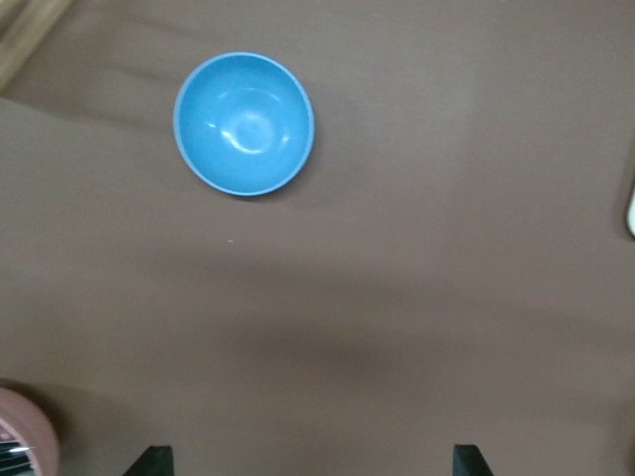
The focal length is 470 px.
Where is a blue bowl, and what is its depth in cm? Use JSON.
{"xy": [244, 115], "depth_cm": 49.0}
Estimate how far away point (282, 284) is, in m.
0.547
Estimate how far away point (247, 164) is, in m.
0.500
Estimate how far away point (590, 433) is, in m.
0.600
